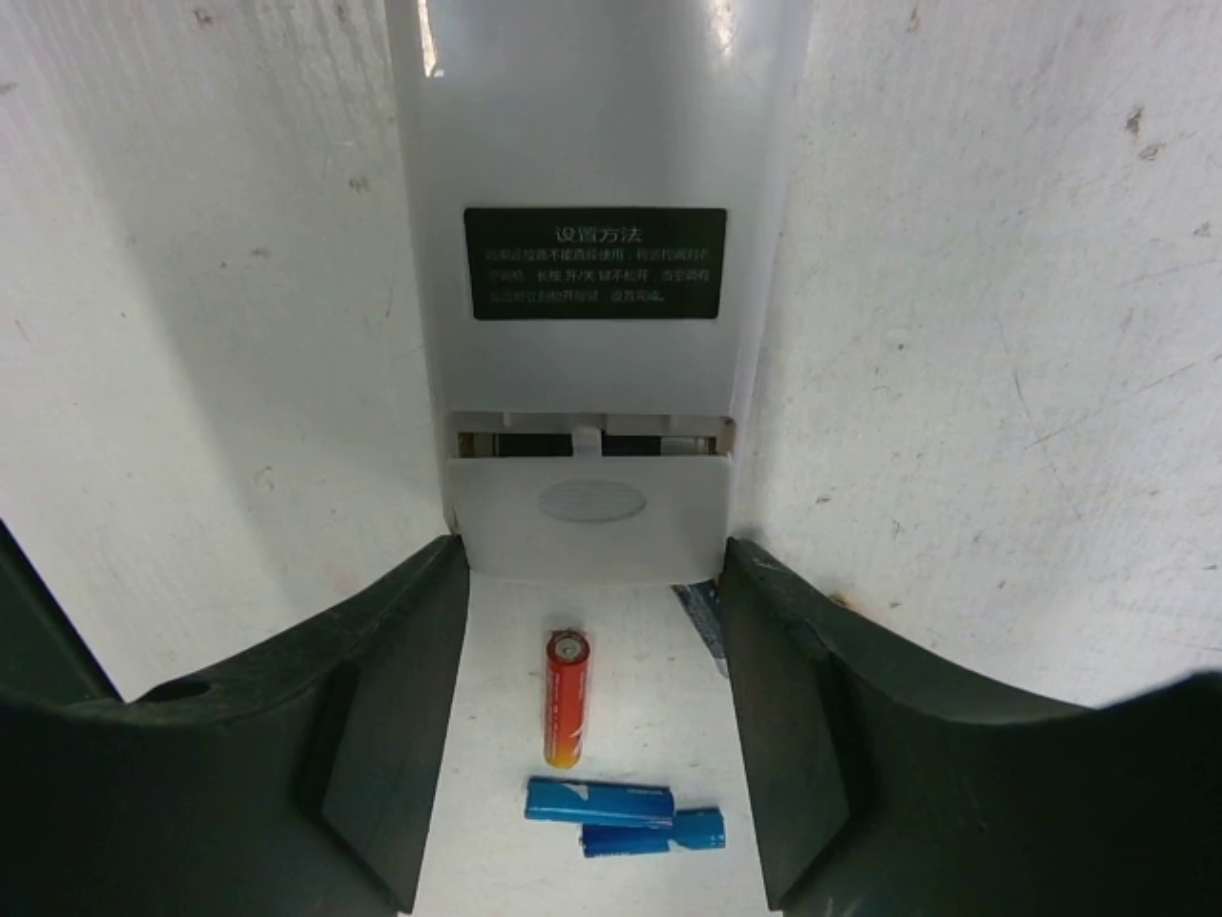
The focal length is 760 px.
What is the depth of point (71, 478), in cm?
15.0
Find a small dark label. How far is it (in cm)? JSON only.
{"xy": [545, 262], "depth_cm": 10.8}
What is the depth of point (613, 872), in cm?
25.0
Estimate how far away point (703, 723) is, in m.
0.20
